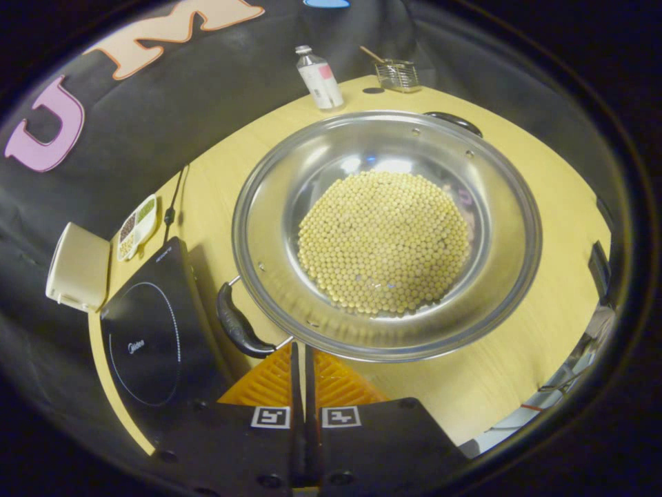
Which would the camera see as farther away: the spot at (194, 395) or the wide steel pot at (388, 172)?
The wide steel pot at (388, 172).
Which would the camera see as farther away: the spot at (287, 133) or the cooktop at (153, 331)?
The spot at (287, 133).
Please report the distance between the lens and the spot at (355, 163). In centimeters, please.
It's 23.4 centimeters away.
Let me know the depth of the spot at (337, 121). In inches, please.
I'd estimate 8.2 inches.
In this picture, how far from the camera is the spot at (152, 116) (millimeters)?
Around 279 millimeters.
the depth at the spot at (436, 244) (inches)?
Maybe 7.7 inches.
